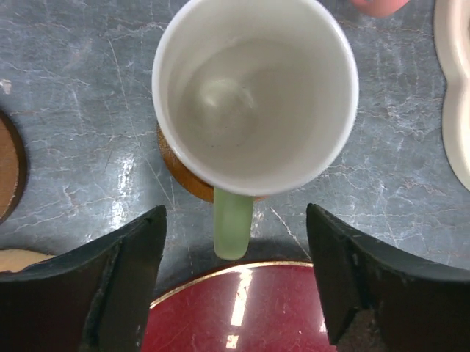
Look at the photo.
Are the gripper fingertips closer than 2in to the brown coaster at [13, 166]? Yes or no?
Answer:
no
